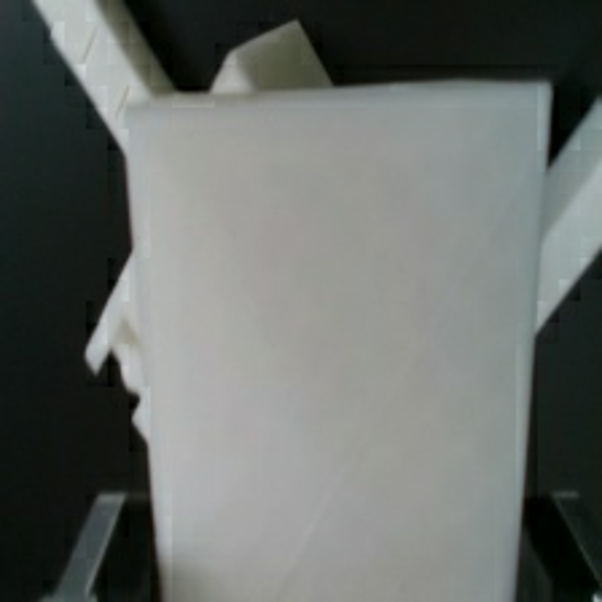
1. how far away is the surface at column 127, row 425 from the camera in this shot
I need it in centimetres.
26.9 cm
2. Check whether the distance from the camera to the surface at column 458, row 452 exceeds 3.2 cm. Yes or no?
yes
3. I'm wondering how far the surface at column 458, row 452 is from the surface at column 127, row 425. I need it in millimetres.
244 mm
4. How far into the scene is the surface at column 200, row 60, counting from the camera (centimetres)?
22.0 cm
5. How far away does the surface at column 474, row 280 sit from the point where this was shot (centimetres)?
6.5 cm
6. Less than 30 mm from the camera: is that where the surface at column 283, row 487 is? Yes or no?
no
